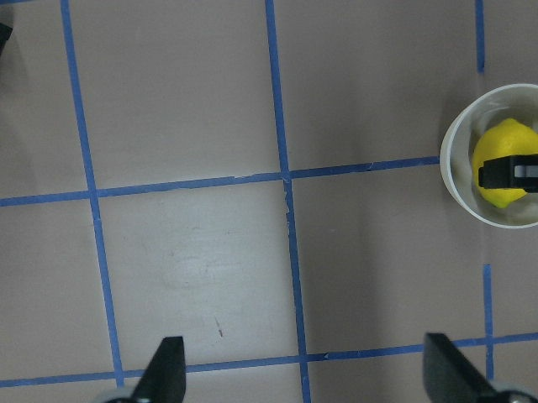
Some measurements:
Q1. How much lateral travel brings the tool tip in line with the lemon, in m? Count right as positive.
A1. 0.242

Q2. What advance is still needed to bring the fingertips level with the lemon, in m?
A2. 0.271

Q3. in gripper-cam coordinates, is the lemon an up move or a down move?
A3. up

